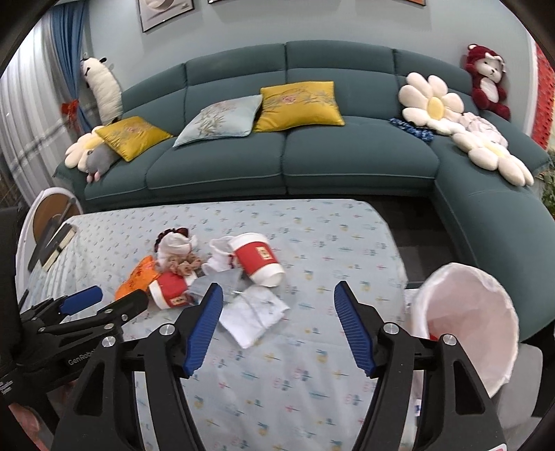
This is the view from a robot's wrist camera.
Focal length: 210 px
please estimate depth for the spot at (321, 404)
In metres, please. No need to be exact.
0.21 m
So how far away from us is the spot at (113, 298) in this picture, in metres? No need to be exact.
0.35 m
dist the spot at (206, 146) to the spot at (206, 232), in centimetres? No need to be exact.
65 cm
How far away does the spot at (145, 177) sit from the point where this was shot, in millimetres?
942 mm
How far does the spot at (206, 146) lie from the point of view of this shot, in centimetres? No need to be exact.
92 cm
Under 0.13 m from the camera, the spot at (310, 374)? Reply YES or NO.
NO
